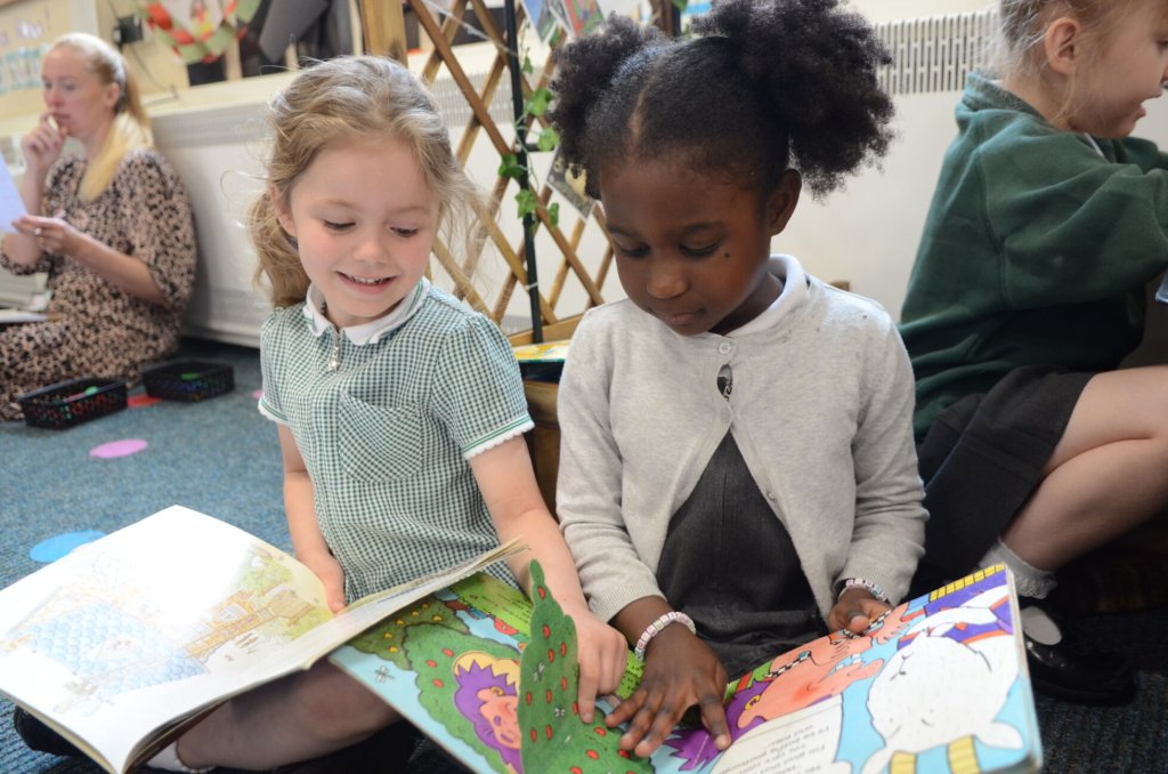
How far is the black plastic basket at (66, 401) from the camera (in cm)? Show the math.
Endpoints: (22, 416), (128, 389)
Actual size ≈ 23.4 cm
Size in pixels = √((128 - 22)² + (416 - 389)²) = 109 px
Focal length ≈ 920 px
Distance = focal length · actual size / size in pixels = 920 · 23.4 / 109 = 197.5 cm
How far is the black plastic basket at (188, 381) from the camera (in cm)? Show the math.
Endpoints: (142, 381), (234, 381)
Actual size ≈ 21.3 cm
Size in pixels = 234 - 142 = 92 px
Distance = focal length · actual size / size in pixels = 920 · 21.3 / 92 = 213.0 cm
